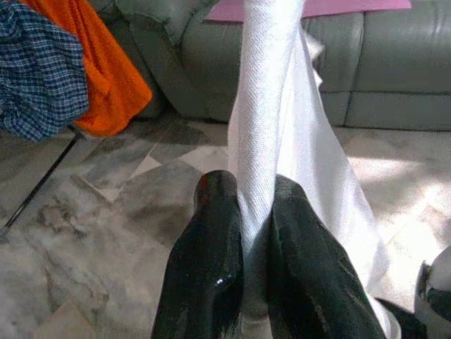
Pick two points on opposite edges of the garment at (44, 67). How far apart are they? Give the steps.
Actual span ≈ 30.8 cm
Opposite edges: (44, 18), (44, 137)
Span in the image = 137 - 18 = 119 px
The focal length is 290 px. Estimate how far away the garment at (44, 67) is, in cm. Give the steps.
Distance from the camera = focal length × actual span / span in the image = 290 × 30.8 / 119 = 75.1 cm
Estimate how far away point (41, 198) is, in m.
1.139
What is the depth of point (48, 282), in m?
0.905
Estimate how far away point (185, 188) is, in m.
1.034
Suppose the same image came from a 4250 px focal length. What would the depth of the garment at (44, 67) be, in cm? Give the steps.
Distance from the camera = focal length × actual span / span in the image = 4250 × 30.8 / 119 = 1100.0 cm
